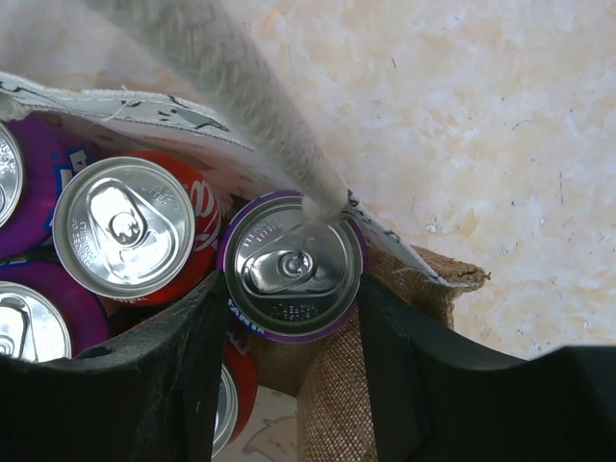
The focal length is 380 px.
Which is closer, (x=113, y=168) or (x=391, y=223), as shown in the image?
(x=113, y=168)

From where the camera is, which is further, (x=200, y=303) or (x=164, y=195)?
(x=164, y=195)

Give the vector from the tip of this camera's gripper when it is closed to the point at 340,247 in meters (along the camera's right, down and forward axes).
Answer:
(0.017, -0.015, 0.002)

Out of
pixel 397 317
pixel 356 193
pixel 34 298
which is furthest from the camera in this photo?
pixel 356 193

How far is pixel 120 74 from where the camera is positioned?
9.97 inches

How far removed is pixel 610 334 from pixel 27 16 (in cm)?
46.8

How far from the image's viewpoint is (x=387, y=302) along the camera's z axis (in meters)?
0.114

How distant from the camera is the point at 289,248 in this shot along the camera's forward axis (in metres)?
0.151

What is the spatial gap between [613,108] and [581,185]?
0.062 m

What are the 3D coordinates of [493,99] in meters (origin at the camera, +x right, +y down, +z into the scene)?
(0.134, -0.097, 0.270)

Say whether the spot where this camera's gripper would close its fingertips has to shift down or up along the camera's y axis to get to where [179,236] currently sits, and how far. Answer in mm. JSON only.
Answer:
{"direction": "up", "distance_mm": 19}

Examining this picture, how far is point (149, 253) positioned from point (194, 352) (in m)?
0.080

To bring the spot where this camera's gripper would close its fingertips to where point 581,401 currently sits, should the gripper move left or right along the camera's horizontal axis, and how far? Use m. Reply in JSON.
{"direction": "right", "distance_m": 0.028}

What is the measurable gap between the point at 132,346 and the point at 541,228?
0.286m

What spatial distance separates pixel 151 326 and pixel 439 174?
22.8 cm

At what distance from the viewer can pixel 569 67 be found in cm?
27.3

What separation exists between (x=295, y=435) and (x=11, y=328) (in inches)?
5.88

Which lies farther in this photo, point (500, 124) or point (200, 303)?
point (500, 124)

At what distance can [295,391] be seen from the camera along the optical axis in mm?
255

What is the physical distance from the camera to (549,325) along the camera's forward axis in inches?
10.83

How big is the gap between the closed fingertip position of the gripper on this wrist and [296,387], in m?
0.134

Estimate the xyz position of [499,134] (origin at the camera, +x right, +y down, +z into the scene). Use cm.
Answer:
(13.8, -7.2, 27.0)

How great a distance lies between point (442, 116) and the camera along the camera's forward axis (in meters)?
0.268

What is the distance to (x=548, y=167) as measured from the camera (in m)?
0.273

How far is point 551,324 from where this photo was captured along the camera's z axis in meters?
0.275

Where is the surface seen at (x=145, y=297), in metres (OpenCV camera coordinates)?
(-0.064, 0.025, 0.149)

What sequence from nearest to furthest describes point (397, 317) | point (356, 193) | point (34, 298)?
point (397, 317)
point (34, 298)
point (356, 193)
